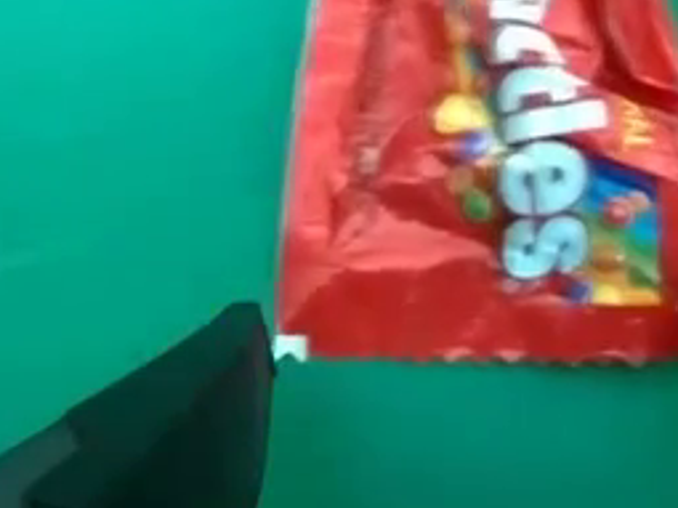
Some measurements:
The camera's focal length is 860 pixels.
* **the spot at 280,389 camera range:** 122 mm
* **the spot at 293,30 observed depth:** 141 mm
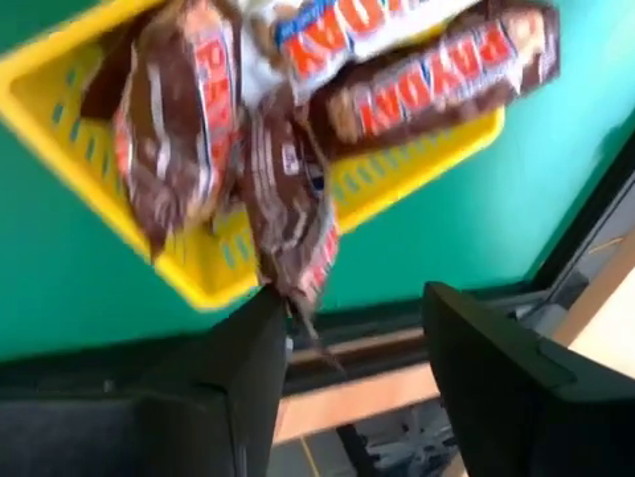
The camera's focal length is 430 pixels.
* **the spot at 584,77 camera range:** 278 mm
* **the spot at 221,371 observed depth:** 64 mm
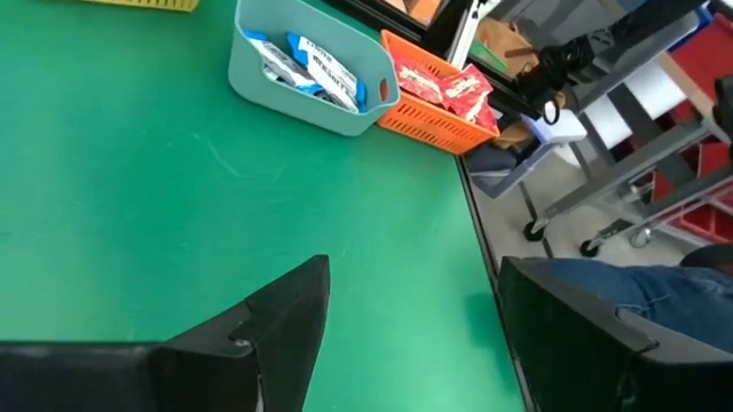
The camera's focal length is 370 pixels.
* **the spot at 621,207 camera range:** 2007 mm
* **the spot at 637,298 observed depth:** 558 mm
